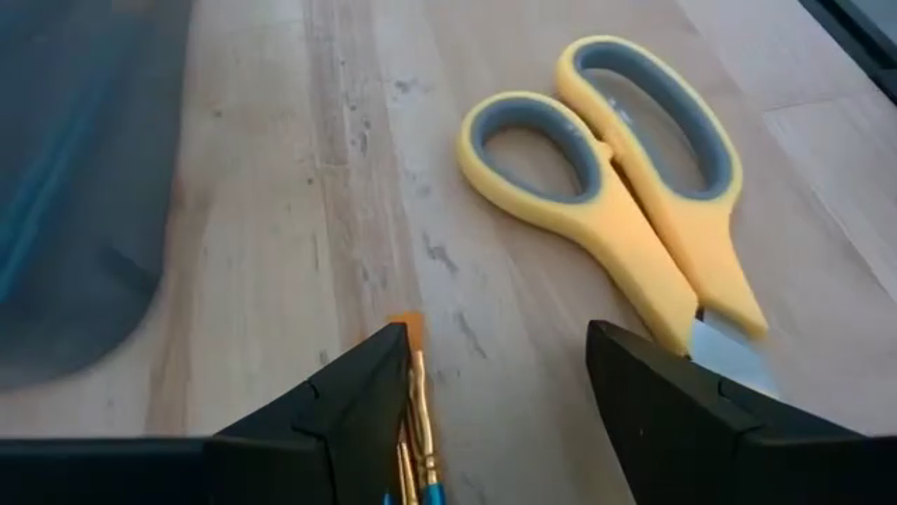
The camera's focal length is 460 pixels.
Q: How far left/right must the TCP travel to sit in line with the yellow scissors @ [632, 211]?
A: 3.4 cm right
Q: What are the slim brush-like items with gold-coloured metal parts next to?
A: Your left gripper finger
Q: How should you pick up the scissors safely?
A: Grip them by the handles, keeping them closed and the blades pointed away from people.
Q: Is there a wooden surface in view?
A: Yes, there is.
